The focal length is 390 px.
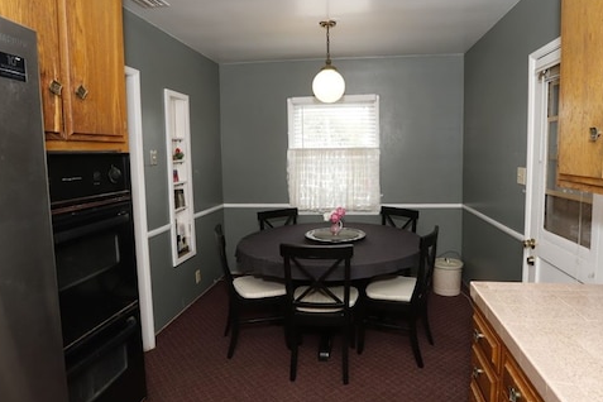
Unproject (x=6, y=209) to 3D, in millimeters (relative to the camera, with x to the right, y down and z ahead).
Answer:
(-719, 18, 999)

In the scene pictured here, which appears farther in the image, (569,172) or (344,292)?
(344,292)

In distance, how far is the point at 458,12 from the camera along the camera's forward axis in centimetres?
276

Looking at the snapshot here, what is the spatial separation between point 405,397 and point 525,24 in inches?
98.5

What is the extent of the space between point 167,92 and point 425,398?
117 inches

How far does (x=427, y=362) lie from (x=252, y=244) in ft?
4.93

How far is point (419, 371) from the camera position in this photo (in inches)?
102

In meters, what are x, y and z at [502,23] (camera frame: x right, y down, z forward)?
(1.57, -1.38, 2.85)

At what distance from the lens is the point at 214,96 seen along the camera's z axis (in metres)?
4.36

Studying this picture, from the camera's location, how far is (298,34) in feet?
11.0

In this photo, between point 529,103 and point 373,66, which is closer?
point 529,103

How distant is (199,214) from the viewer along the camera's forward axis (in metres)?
4.00

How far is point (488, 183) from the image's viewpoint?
328 centimetres

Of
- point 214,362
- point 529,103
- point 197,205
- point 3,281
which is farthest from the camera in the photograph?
point 197,205

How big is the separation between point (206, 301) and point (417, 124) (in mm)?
2874

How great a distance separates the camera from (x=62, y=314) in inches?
53.0

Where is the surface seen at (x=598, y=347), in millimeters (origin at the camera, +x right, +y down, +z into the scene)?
(852, 417, 1080)

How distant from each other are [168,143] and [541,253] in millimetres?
2904

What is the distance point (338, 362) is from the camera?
9.04ft

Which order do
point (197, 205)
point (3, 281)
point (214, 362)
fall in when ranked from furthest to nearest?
point (197, 205), point (214, 362), point (3, 281)

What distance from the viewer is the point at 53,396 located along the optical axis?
46.2 inches

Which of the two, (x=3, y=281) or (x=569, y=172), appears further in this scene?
(x=569, y=172)

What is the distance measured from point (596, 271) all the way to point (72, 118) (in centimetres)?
232
